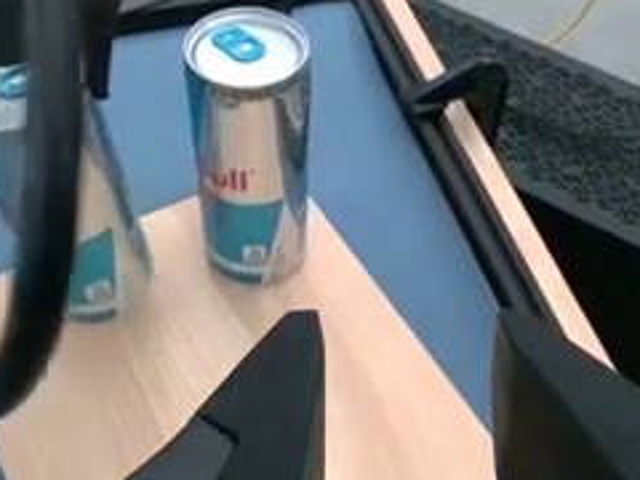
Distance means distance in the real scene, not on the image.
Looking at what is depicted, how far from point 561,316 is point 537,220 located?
46.3cm

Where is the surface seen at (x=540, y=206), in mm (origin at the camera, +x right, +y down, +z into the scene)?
(231, -36, 907)

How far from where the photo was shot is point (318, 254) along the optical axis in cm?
45.5

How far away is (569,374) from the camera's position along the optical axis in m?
0.086

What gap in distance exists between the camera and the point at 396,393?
407mm

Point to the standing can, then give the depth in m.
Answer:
(246, 142), 0.361 m

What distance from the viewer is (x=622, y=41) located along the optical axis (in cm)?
193.7

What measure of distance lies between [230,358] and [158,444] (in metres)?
0.052

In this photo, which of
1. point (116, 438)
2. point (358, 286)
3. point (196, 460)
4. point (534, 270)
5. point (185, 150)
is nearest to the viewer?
point (196, 460)

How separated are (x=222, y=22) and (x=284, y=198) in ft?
0.269

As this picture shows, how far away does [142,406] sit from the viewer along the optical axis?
0.400 metres

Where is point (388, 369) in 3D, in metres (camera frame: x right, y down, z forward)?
(0.033, 0.061, 0.415)

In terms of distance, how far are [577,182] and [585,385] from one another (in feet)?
2.877

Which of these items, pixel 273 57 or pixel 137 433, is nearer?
pixel 273 57

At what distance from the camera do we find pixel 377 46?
62.4cm

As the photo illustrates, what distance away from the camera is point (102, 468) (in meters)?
0.382

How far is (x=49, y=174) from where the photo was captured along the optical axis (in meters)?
0.090

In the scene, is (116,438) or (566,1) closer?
(116,438)
